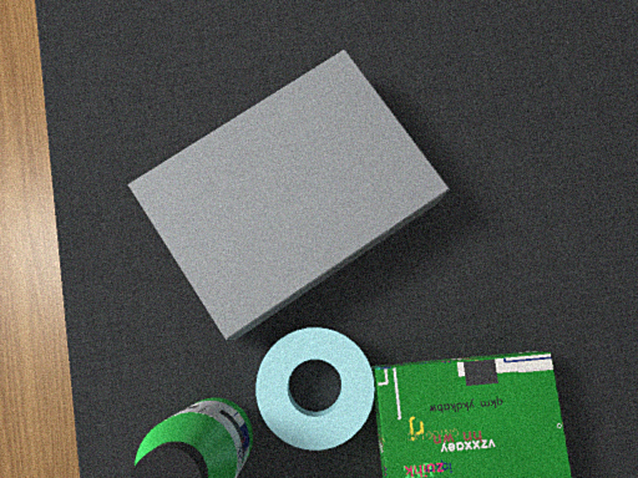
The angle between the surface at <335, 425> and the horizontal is 0°.
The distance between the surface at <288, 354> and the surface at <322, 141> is 12.6 cm.
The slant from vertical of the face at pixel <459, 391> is 90°.
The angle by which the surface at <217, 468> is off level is 63°.
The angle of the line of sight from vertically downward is 11°.
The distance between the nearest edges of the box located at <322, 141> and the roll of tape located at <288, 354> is 1.6 cm.
